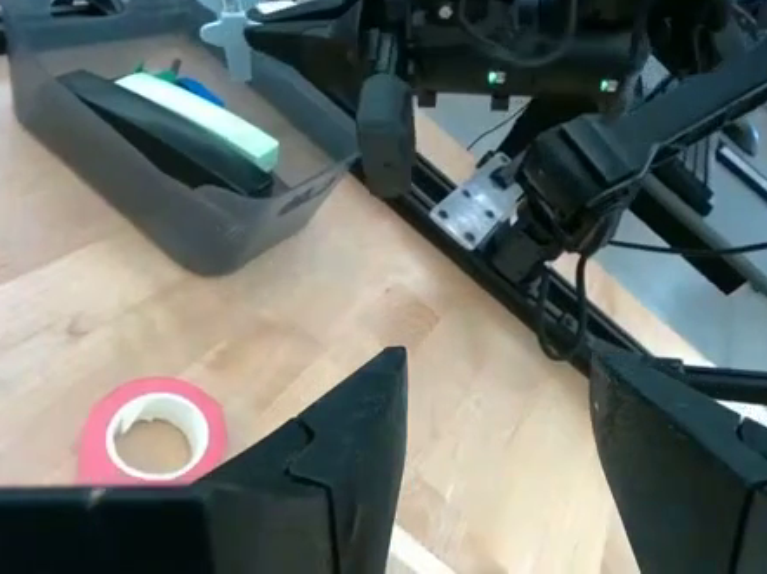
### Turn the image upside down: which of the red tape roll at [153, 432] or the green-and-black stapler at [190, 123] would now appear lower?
the green-and-black stapler

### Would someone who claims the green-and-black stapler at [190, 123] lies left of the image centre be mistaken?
no

